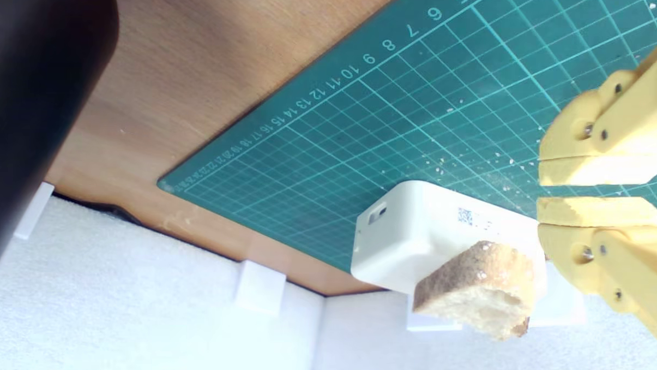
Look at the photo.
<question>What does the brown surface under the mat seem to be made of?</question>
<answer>Wood, or something wood-like</answer>
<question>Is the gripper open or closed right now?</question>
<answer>The gripper is nearly closed, with only a narrow gap between its fingers.</answer>
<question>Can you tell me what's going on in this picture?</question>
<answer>A yellow gripper is beside a piece of bread and a white box-shaped object with a QR code, near a green cutting mat with crumbs on it.</answer>
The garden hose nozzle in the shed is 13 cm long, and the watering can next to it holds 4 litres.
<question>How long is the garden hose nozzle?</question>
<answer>The garden hose nozzle is 13 cm long.</answer>
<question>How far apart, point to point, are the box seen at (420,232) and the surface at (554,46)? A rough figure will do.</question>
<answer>15 cm</answer>
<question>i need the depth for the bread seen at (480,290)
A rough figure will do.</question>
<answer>28 cm</answer>
